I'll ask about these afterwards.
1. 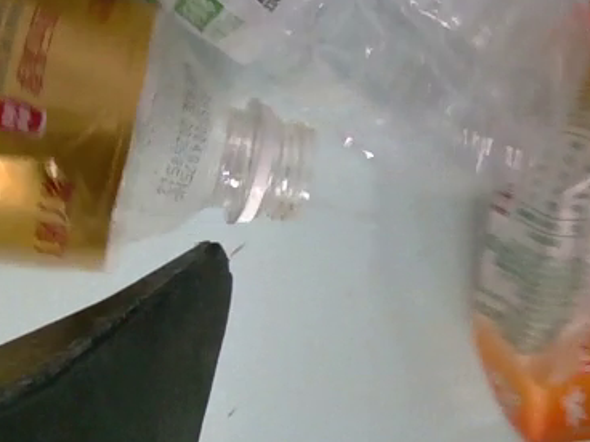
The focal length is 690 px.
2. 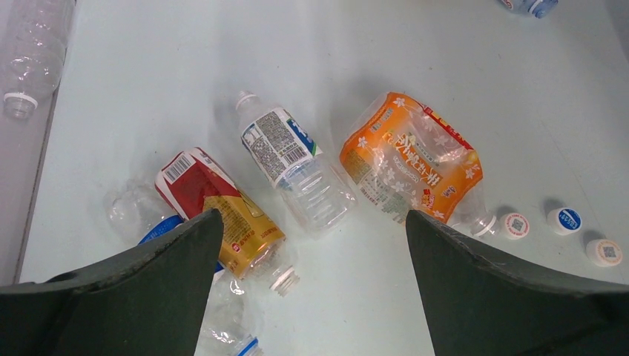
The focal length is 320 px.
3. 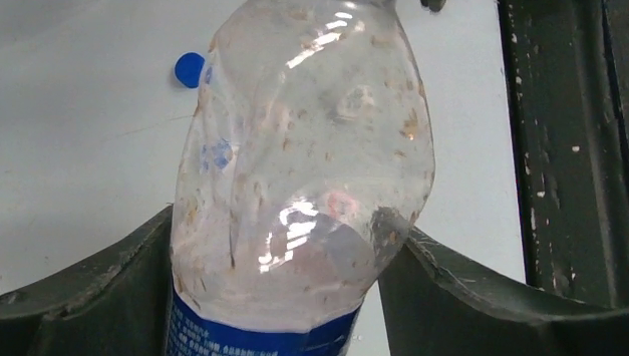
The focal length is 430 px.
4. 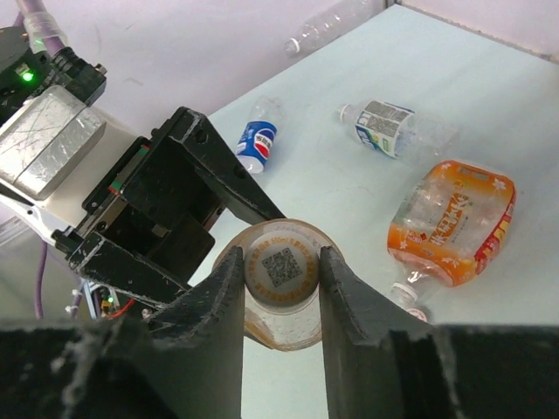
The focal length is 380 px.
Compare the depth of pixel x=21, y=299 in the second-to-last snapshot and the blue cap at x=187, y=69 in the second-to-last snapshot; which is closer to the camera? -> That would be pixel x=21, y=299 in the second-to-last snapshot.
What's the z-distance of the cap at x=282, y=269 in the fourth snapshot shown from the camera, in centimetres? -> Close to 13.6 cm.
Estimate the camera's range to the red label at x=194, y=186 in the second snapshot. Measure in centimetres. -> Estimated at 32.2 cm.
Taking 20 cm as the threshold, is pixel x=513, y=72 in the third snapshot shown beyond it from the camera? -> Yes
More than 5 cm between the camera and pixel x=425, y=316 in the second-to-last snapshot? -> Yes
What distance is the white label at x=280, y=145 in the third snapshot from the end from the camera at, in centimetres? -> 33.7 cm.
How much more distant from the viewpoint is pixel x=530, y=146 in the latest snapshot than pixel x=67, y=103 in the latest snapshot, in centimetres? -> by 38.0 cm
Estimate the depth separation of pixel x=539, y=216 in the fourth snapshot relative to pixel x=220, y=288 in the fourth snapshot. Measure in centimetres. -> Pixel x=539, y=216 in the fourth snapshot is 36.3 cm farther back.
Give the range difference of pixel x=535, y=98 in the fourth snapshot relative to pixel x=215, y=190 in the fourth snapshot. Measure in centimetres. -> 34.0 cm behind.
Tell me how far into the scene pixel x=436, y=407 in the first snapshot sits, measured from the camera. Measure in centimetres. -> Depth: 24.2 cm.
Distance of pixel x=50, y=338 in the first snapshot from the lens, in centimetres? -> Estimated at 10.5 cm.
